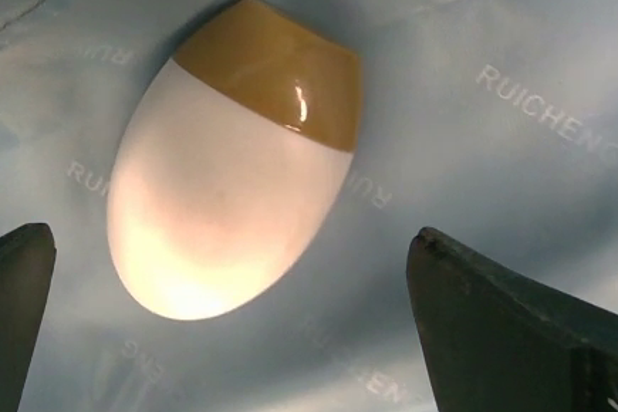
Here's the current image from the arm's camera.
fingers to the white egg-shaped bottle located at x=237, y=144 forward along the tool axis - 1.1 in
